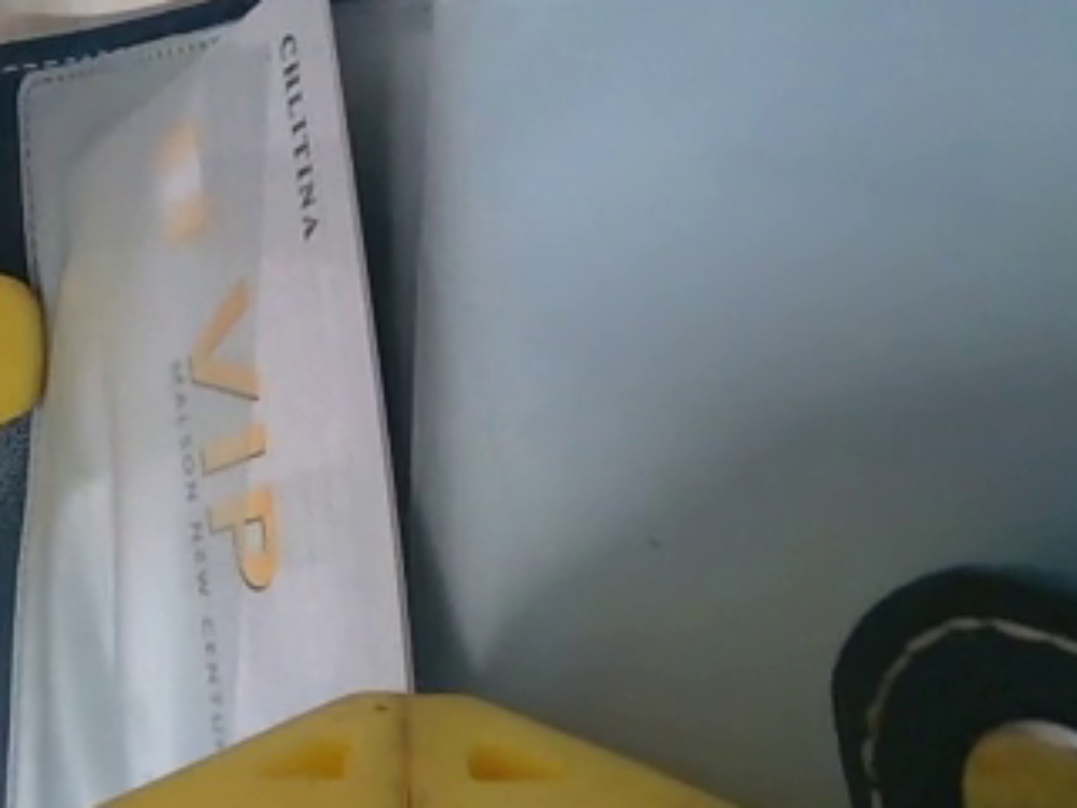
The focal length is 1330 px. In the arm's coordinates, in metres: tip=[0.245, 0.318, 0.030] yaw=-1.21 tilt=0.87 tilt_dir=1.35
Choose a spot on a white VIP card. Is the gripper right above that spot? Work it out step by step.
White VIP card: at (210, 567)
Going straight down, the gripper lands at: (592, 692)
Offset right in the image ≈ -0.035 m
Offset up in the image ≈ 0.007 m
Image right, in the arm's axes = (cos(yaw), sin(yaw)) = (cos(-1.21), sin(-1.21)) = (0.353, -0.936)
Image up, in the arm's axes = (-sin(yaw), cos(yaw)) = (0.936, 0.353)
Move = offset right · image right + offset up · image up = -0.035 · (0.353, -0.936) + 0.007 · (0.936, 0.353) = (-0.006, 0.035) m
Target = tip + move = (0.245, 0.318) + (-0.006, 0.035) = (0.239, 0.353) m
Length of the move = √((-0.006)² + 0.035²) = 0.036 m
Lined up (within 0.02 m)? 0.036 ≥ 0.02, so no
